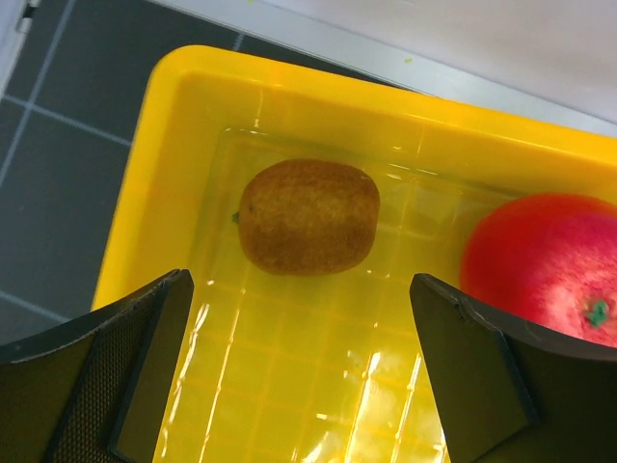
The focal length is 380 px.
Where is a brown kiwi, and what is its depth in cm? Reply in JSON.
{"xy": [309, 211], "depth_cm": 16.2}
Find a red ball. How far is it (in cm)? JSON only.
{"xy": [541, 258], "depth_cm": 13.6}
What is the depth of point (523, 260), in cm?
14.0
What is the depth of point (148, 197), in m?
0.153
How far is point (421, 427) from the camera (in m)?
0.200
